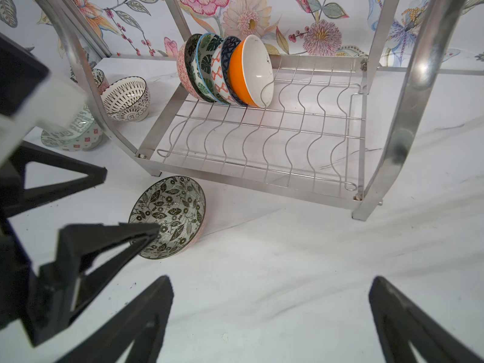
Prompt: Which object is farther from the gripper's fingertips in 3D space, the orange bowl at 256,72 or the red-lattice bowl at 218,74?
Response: The orange bowl.

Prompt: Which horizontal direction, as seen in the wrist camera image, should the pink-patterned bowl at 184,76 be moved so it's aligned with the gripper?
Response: Right.

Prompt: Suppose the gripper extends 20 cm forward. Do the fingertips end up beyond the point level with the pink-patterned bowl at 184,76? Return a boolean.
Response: False

